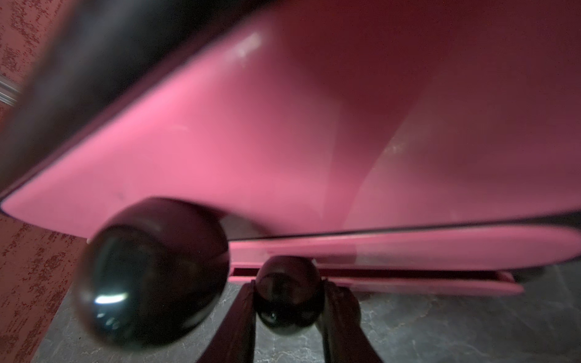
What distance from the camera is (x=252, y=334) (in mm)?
89

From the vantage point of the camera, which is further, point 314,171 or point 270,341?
point 270,341

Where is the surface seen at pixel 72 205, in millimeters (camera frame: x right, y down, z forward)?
(-78, 8, 72)

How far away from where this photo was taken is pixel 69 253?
47.7cm

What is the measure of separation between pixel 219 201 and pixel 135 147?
0.079 feet

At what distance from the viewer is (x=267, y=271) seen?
0.287 ft

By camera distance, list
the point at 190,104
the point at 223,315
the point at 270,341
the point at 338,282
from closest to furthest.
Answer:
the point at 190,104, the point at 338,282, the point at 270,341, the point at 223,315

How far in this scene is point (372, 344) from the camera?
14.5cm

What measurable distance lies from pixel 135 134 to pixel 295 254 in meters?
0.071

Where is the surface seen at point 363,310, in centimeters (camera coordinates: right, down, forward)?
(5.3, 8.8, 15.6)

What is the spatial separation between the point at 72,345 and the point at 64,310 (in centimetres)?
10.9

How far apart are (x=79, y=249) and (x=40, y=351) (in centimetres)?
19.2

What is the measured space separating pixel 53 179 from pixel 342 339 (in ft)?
0.319

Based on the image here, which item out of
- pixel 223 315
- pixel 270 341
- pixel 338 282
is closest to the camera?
pixel 338 282

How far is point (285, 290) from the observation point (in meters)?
0.082

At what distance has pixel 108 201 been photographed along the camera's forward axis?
6.6 centimetres

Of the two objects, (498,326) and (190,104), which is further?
(498,326)

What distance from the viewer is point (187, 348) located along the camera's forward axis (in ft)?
0.714

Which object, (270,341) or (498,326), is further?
(270,341)

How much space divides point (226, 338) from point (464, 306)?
14.5 cm

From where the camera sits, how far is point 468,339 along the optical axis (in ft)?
0.409

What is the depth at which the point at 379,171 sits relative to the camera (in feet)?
0.146

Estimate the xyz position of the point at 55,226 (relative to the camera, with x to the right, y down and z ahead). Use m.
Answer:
(-0.110, 0.020, 0.095)
